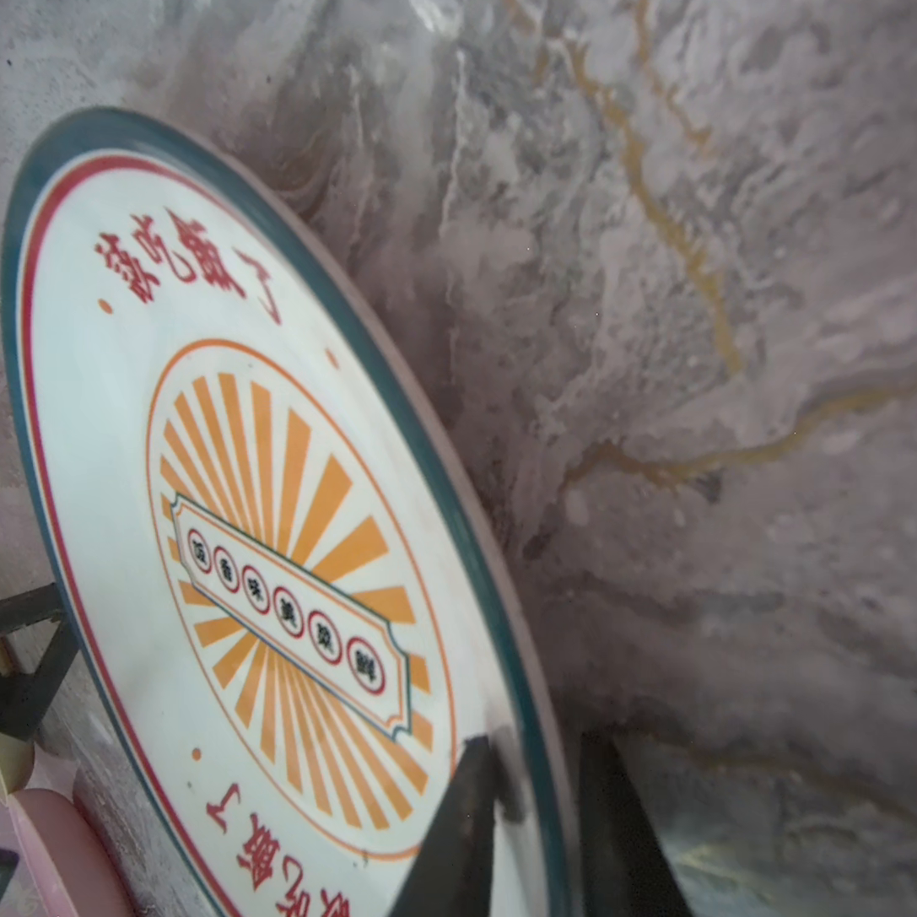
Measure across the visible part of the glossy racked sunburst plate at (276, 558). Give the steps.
Actual size ≈ 12.1 cm
Opposite edges: (93, 111), (402, 881)
Size in pixels = √((402 − 93)² + (881 − 111)²) = 830 px
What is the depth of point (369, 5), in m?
0.09
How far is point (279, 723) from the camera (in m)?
0.15
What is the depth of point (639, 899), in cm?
6.3
